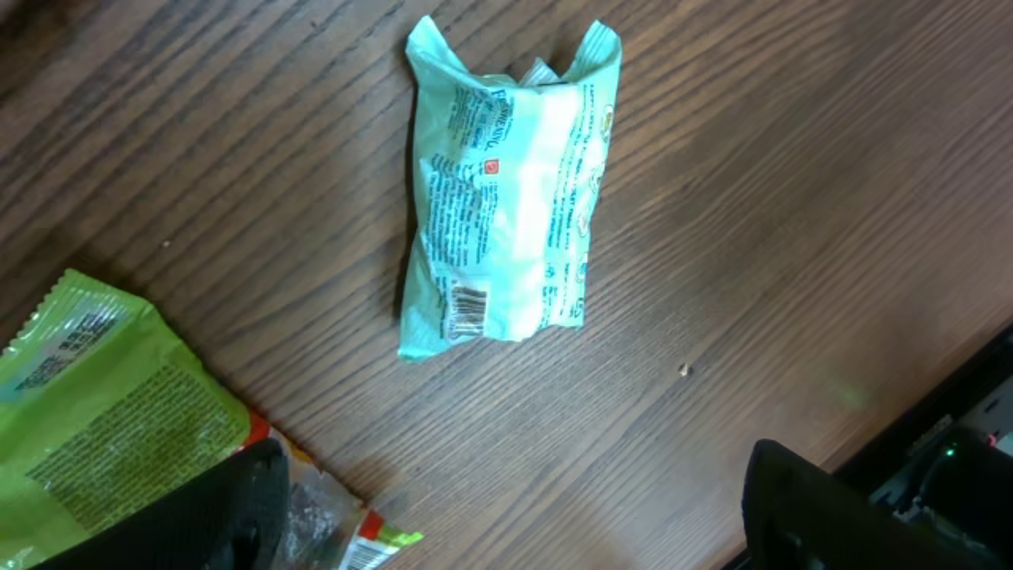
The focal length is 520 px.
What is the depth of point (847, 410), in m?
0.368
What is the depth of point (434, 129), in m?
0.174
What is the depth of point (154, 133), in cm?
16.4
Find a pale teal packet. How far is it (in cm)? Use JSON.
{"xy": [512, 136], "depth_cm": 16.4}
